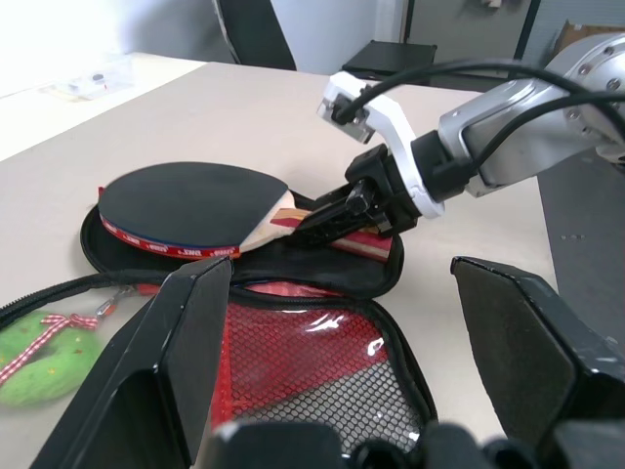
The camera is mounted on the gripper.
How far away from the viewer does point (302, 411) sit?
around 20.9 cm
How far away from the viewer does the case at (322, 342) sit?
around 24.4 cm
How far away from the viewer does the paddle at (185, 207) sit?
around 31.2 cm
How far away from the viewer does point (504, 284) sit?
around 7.9 cm
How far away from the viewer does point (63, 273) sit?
around 29.4 cm
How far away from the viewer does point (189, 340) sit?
around 6.9 cm
